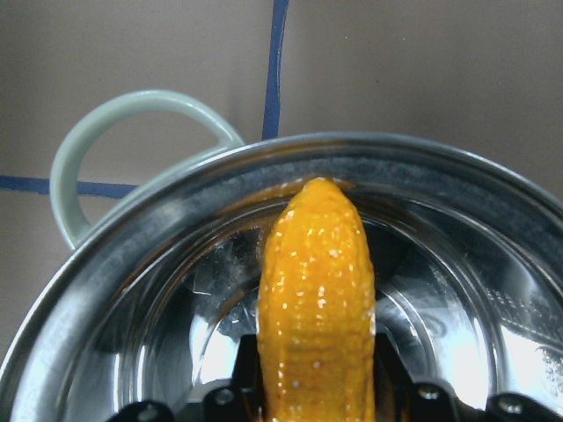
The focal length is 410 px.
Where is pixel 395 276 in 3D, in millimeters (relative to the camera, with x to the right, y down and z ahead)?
(59, 37, 222)

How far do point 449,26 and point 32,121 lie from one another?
281 mm

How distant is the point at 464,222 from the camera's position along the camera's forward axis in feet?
0.524

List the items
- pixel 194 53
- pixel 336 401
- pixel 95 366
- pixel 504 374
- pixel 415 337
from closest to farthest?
pixel 336 401 → pixel 95 366 → pixel 504 374 → pixel 415 337 → pixel 194 53

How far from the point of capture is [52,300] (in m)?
0.134

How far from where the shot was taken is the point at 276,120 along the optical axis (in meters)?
0.267

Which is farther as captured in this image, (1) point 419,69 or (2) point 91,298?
(1) point 419,69

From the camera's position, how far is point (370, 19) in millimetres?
269

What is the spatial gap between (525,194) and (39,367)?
17.4cm

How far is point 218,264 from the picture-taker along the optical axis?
0.211 metres

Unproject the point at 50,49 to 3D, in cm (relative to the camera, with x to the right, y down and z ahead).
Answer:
(-15.2, -10.2, 26.1)

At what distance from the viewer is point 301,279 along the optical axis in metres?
0.132

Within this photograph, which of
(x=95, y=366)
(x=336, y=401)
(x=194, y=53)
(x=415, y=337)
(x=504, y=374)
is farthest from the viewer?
(x=194, y=53)

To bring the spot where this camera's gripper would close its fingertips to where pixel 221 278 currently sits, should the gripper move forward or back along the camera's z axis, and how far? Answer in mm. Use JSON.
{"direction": "forward", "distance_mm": 56}

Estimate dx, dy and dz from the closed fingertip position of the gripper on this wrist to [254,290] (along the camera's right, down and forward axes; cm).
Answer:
(-2.8, -1.5, 6.3)

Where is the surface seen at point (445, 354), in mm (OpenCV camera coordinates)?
(87, 81, 224)

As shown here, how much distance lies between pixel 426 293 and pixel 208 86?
18.3 centimetres

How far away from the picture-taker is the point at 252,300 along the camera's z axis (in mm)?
223

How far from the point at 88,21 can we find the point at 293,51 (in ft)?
0.439

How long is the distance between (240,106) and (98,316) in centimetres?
16.4

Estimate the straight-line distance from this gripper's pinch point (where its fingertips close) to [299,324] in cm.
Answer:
3.8

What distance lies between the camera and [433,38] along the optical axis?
0.890 feet

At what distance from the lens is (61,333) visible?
0.453 ft

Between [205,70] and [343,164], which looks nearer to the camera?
[343,164]

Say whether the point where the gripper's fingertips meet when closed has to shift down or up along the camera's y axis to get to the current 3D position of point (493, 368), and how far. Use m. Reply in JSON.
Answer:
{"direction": "down", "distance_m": 0.022}

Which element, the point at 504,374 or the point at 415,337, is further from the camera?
the point at 415,337

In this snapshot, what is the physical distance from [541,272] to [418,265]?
0.215ft
